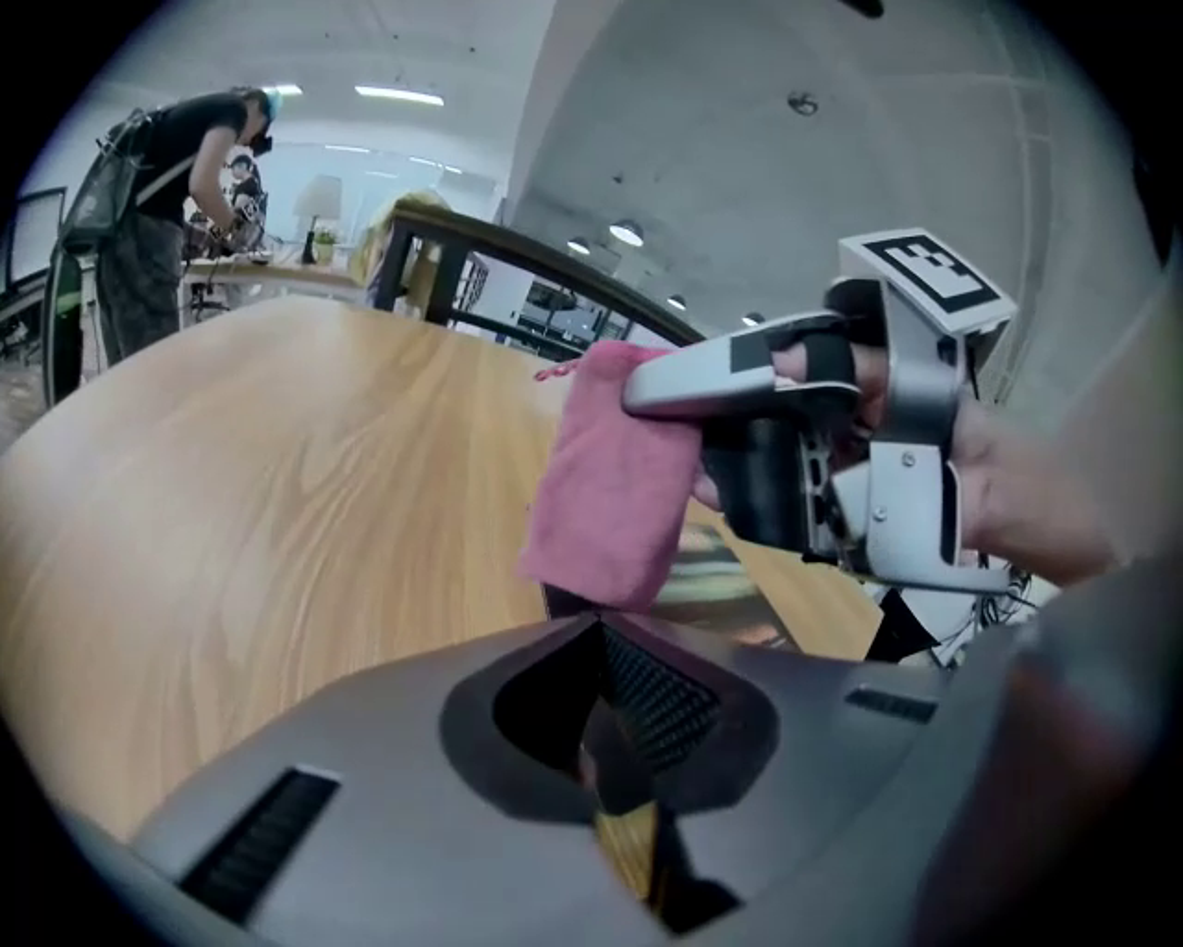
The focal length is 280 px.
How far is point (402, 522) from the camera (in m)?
0.150
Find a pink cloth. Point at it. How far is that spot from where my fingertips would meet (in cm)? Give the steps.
Where the fingertips would meet: pixel (611, 602), depth: about 11.0 cm
Pink cloth: pixel (614, 491), depth: about 14.1 cm
Ahead = object depth - fingertip depth = 14.1 - 11.0 = 3.1 cm
Right of the fingertips: about 0.3 cm
Down from the fingertips: about -4.5 cm
Distance = sqrt(ahead^2 + right^2 + down^2) = sqrt(3.1^2 + 0.3^2 + (-4.5)^2) = 5.5 cm
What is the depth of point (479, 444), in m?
0.253
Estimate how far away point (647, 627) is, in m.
0.092
